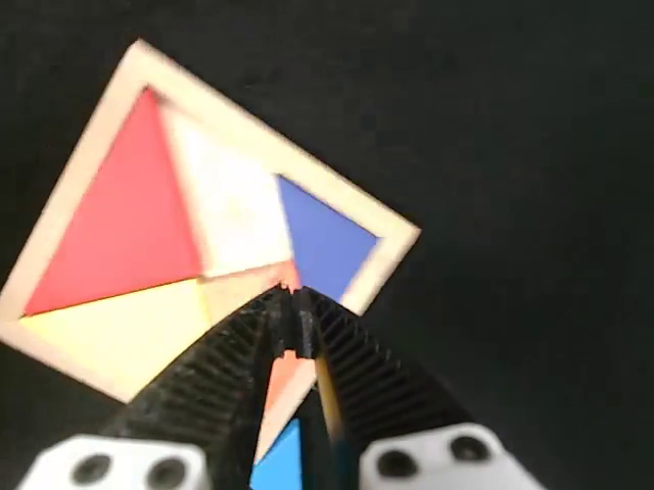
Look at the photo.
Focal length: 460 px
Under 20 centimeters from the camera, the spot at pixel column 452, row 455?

Yes.

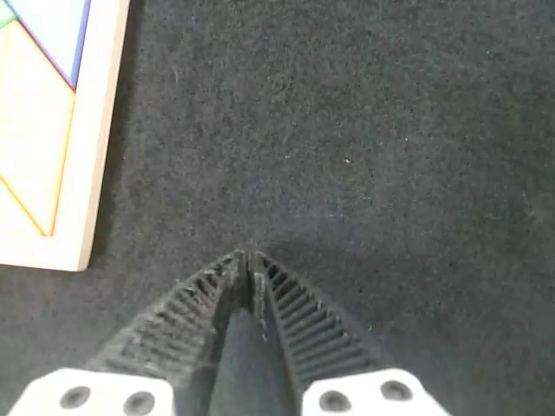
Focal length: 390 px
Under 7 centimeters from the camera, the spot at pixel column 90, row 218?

No.

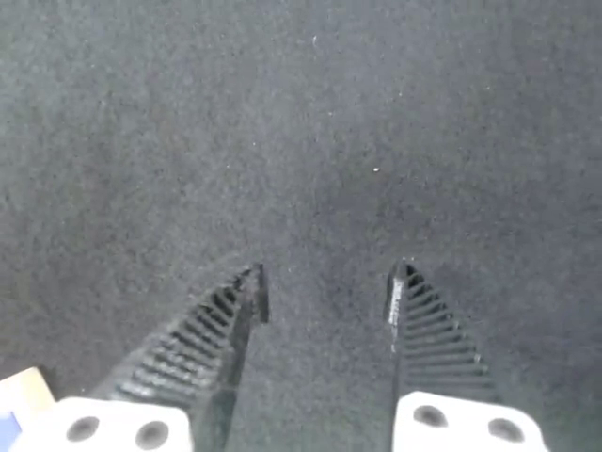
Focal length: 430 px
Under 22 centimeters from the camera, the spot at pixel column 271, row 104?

Yes.

